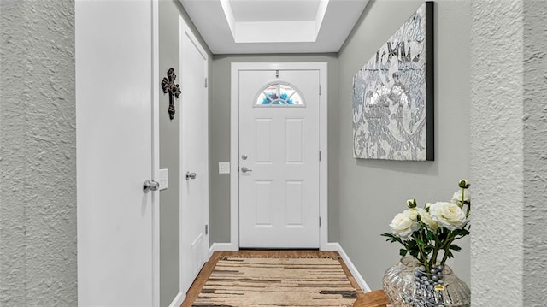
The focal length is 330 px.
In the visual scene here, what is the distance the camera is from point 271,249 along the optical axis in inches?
145

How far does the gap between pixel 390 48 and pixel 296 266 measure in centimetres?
215

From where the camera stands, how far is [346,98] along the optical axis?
317 cm

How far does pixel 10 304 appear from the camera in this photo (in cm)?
52

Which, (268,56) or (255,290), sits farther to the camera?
(268,56)

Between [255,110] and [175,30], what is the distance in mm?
1502

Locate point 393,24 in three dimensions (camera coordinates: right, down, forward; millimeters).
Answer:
(692, -744, 1919)

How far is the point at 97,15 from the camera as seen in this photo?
4.22 ft

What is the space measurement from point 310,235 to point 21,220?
3.33 meters

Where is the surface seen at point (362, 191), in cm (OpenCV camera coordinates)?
(70, 30, 259)

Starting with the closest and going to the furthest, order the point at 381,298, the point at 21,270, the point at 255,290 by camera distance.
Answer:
the point at 21,270 → the point at 381,298 → the point at 255,290

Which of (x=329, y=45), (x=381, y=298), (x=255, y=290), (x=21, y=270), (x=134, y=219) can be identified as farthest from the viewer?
(x=329, y=45)

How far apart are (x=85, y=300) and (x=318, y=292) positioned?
180cm

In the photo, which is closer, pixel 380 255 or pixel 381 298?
pixel 381 298

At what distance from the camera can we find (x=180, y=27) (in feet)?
7.87

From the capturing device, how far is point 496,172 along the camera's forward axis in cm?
55

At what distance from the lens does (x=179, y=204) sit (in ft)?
7.84

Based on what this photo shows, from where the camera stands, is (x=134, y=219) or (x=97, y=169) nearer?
(x=97, y=169)

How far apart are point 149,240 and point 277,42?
7.58ft

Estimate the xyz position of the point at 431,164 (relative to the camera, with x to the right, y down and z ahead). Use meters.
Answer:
(0.69, 0.05, 1.47)

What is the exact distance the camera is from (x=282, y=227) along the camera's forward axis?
3.67 meters

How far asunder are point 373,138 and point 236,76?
1982 millimetres

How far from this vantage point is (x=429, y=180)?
1.48 meters
